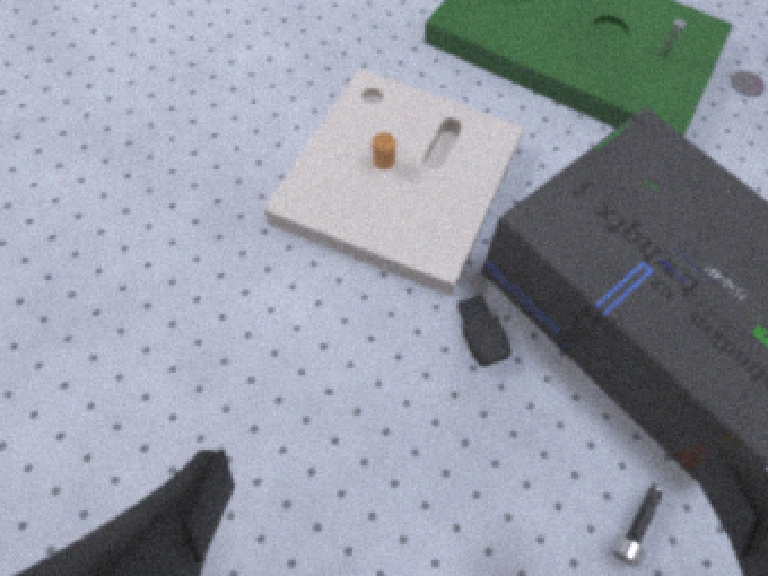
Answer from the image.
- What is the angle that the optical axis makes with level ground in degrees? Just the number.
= 63
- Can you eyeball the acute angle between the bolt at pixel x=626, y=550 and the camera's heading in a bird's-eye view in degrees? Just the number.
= 37
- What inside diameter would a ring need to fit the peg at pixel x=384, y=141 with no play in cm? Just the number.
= 1.1
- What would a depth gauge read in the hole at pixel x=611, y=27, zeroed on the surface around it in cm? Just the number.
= 0.4
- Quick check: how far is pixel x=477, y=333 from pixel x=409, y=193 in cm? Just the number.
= 7.5
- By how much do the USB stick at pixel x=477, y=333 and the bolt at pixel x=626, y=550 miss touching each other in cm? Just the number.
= 7.3
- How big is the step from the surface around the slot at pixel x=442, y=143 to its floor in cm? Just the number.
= 1.0
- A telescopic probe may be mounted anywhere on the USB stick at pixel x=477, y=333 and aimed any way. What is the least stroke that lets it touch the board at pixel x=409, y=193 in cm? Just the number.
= 0.6
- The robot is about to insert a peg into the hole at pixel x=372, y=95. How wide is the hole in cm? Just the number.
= 1.1
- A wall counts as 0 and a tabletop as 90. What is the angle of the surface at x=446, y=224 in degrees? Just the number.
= 90
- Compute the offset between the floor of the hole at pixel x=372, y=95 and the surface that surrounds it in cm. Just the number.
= 0.5
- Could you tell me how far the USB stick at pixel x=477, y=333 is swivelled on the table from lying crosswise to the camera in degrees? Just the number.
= 72
